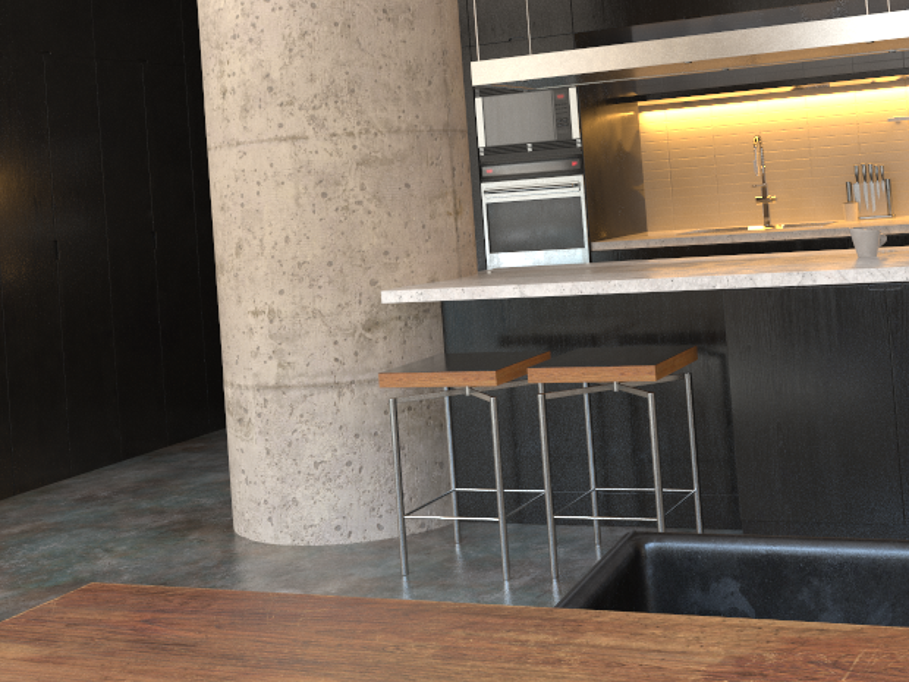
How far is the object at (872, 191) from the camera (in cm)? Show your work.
Edge pixels: (869, 163), (869, 217)
True size ≈ 32.4 cm
Size in pixels = 217 − 163 = 54 px
Focal length ≈ 1300 px
Depth = focal length × true size ÷ size in pixels = 1300 × 32.4 ÷ 54 = 780.0 cm
